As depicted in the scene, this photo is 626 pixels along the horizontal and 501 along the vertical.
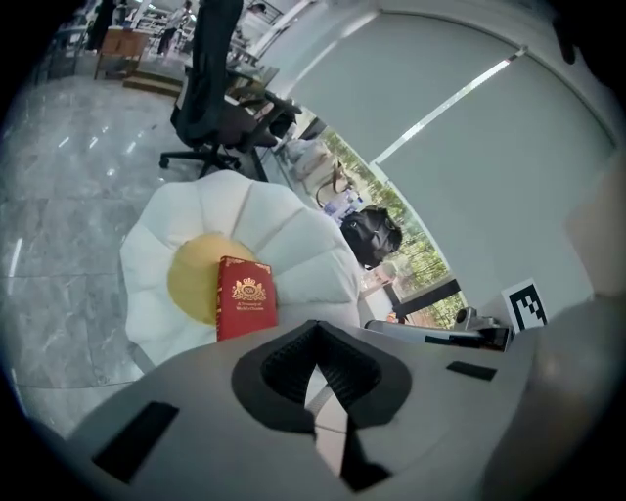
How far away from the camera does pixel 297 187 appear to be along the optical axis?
0.910m

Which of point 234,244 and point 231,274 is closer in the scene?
point 231,274

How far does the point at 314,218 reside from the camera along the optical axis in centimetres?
64.8

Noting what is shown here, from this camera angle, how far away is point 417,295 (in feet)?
2.377

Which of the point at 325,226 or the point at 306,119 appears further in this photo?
the point at 306,119

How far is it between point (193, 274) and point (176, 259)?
0.251ft

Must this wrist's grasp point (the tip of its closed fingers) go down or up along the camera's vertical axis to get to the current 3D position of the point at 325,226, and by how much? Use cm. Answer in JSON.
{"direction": "up", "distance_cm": 14.5}

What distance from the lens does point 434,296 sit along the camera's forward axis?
64.1cm

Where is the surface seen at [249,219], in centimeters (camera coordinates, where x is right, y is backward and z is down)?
(-25.4, -56.9, -11.2)

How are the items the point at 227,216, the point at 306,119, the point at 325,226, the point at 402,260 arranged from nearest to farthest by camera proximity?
the point at 227,216 < the point at 325,226 < the point at 402,260 < the point at 306,119

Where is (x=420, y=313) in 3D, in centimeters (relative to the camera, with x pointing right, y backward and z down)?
(71.6, -81.8, 44.4)

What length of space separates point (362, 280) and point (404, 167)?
66.7cm

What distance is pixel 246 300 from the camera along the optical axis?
0.394 metres

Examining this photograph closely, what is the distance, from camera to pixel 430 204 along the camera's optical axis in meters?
0.622

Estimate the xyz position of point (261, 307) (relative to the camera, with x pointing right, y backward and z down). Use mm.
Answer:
(-154, -415, 182)

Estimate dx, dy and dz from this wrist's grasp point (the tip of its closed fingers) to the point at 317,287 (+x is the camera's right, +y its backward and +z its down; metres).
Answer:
(0.009, -0.426, 0.094)

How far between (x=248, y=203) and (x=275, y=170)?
718 millimetres

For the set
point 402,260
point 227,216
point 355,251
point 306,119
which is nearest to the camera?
point 227,216

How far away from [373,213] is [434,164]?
1.463 ft

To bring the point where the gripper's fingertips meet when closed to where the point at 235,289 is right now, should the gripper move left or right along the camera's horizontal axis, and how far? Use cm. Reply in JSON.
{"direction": "left", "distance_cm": 22.9}

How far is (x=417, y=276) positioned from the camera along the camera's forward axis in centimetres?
81.8

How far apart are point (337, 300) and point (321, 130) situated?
1494mm

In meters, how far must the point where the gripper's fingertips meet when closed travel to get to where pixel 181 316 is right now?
0.445

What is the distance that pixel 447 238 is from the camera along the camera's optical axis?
1.880ft

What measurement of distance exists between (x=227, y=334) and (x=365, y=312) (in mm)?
585

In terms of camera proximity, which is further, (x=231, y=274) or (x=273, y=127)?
(x=273, y=127)

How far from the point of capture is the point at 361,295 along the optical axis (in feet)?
2.197
